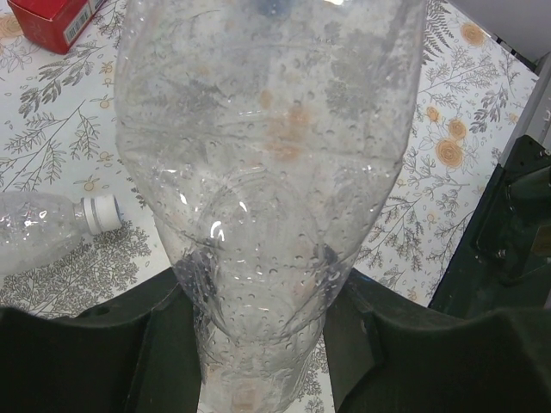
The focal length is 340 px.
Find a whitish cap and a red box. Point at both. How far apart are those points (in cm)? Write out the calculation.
Whitish cap: pixel (102, 215), depth ≈ 26.8 cm
Red box: pixel (52, 23), depth ≈ 30.4 cm
Offset in the image plane ≈ 18.5 cm
Depth offset = 30.4 - 26.8 = 3.6 cm
Total distance = √(offset in the image plane² + depth offset²) = √(18.5² + 3.6²) = 18.8 cm
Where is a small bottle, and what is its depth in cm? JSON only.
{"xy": [43, 225], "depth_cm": 25.4}
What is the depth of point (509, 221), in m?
0.412
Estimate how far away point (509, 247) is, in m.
0.402
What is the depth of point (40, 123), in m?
0.318
